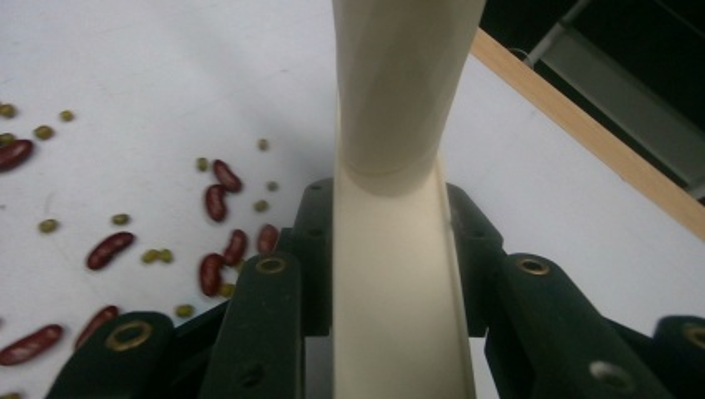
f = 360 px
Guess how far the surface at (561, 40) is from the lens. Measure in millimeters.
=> 1314 mm
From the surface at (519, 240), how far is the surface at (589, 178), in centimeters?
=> 10.1 cm
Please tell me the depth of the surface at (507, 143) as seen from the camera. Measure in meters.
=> 0.236 m
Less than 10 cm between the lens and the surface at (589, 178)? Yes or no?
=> no
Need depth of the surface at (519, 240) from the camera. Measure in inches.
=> 7.6 in
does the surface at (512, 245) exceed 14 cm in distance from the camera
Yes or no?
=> yes
